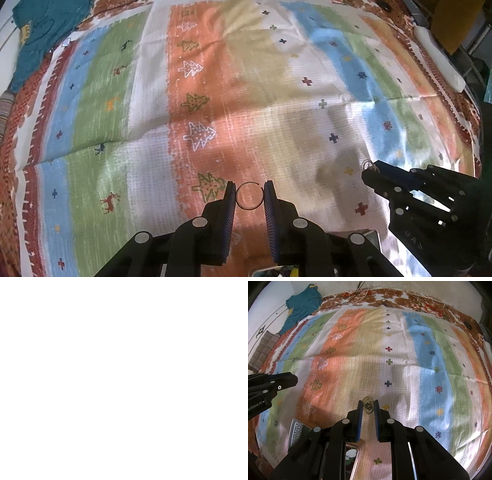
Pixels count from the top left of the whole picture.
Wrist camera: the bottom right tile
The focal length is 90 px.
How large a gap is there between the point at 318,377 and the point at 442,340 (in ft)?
1.58

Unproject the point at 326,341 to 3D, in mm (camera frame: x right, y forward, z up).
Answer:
(-161, 303, 149)

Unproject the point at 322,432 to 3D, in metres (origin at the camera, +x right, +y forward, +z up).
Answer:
(-0.040, 0.063, -0.042)

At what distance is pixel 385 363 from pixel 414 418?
14.9 cm

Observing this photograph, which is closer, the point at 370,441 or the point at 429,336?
the point at 370,441

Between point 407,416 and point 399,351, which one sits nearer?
point 407,416

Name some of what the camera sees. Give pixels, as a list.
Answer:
- gold wire earring [368, 406]

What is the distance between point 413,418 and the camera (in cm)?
17.6

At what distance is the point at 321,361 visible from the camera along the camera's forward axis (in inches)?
9.91

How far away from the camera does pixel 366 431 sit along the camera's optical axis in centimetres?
17.4

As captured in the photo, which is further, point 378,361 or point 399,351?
point 399,351

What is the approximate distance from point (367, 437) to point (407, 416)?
93 mm

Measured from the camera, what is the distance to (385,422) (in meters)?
0.08

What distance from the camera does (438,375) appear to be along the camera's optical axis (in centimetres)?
21.0

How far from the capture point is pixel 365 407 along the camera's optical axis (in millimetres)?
124

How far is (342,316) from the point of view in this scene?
382mm

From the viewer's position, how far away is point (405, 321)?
0.33 m

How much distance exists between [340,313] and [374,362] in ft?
1.30
